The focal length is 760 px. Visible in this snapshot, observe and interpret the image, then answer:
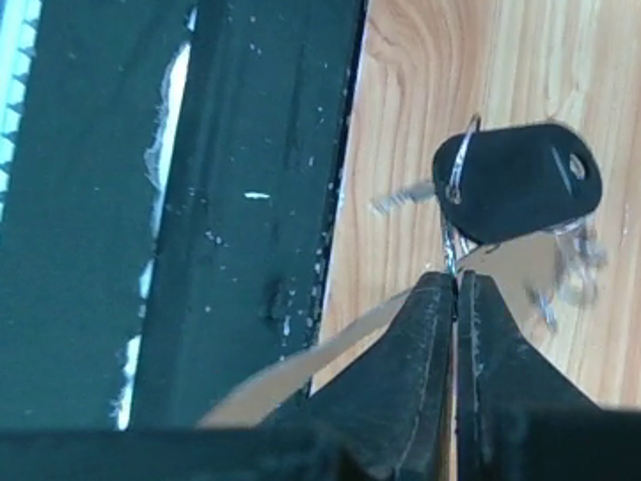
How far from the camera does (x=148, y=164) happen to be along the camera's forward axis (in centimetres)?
29.8

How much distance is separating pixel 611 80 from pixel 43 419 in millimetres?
254

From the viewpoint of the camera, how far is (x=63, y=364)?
297 millimetres

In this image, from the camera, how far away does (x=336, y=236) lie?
0.301 metres

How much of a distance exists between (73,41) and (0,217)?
7.0 cm

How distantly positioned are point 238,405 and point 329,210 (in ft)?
0.264

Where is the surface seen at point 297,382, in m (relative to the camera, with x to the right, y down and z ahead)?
(-0.007, 0.053, 0.297)

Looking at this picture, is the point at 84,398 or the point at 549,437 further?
the point at 84,398

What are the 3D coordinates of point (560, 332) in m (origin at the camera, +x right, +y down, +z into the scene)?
(0.097, 0.038, 0.299)

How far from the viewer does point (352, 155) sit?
11.90 inches

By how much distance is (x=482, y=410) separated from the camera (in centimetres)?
7.8

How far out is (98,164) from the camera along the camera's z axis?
0.980ft

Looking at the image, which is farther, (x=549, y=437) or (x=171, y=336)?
(x=171, y=336)

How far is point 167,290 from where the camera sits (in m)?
0.299

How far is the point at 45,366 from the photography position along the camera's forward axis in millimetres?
297

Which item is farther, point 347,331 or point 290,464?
point 347,331

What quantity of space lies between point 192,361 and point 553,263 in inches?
5.68

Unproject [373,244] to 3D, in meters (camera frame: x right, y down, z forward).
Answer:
(0.022, 0.001, 0.301)

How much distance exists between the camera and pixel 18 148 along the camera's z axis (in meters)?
0.300

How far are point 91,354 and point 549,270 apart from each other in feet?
0.577

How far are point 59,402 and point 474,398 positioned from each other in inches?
9.55
